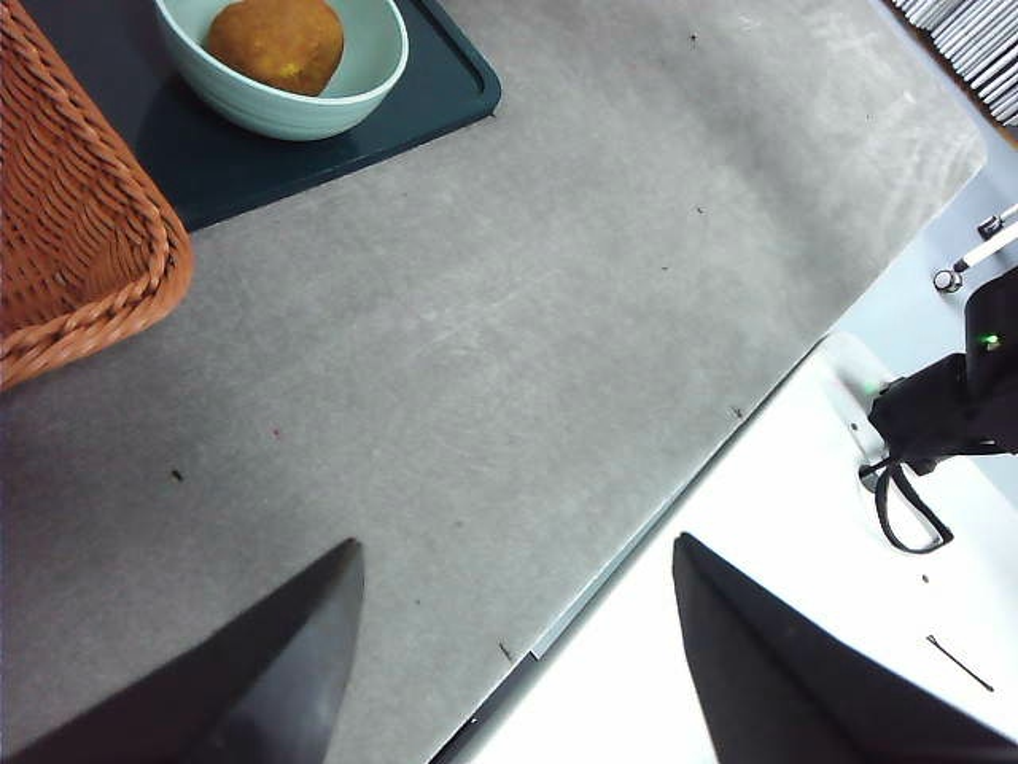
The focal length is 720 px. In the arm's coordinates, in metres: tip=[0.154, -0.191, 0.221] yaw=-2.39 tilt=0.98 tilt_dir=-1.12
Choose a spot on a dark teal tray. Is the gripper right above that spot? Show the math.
Dark teal tray: pixel (217, 171)
Going straight down, the gripper lands at: (316, 713)
Offset right in the image ≈ -0.085 m
Offset up in the image ≈ 0.241 m
Image right, in the arm's axes = (cos(yaw), sin(yaw)) = (cos(-2.39), sin(-2.39)) = (-0.731, -0.683)
Image up, in the arm's axes = (-sin(yaw), cos(yaw)) = (0.683, -0.731)
Move = offset right × image right + offset up × image up = -0.085 × (-0.731, -0.683) + 0.241 × (0.683, -0.731) = (0.227, -0.118) m
Target = tip + move = (0.154, -0.191) + (0.227, -0.118) = (0.381, -0.309) m
Length of the move = √(0.227² + (-0.118)²) = 0.256 m
Lined up (within 0.02 m)? 0.256 ≥ 0.02, so no
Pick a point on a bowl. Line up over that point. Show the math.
Bowl: pixel (376, 46)
Going straight down, the gripper lands at: (316, 713)
Offset right in the image ≈ -0.024 m, ignoring height (the point only appears right of the landing spot because of the viewpoint)
Offset up in the image ≈ 0.320 m
Image right, in the arm's axes = (cos(yaw), sin(yaw)) = (cos(-2.39), sin(-2.39)) = (-0.731, -0.683)
Image up, in the arm's axes = (-sin(yaw), cos(yaw)) = (0.683, -0.731)
Move = offset right × image right + offset up × image up = -0.024 × (-0.731, -0.683) + 0.320 × (0.683, -0.731) = (0.236, -0.218) m
Target = tip + move = (0.154, -0.191) + (0.236, -0.218) = (0.390, -0.409) m
Length of the move = √(0.236² + (-0.218)²) = 0.321 m
Lined up already (within 0.02 m)? 0.321 ≥ 0.02, so no
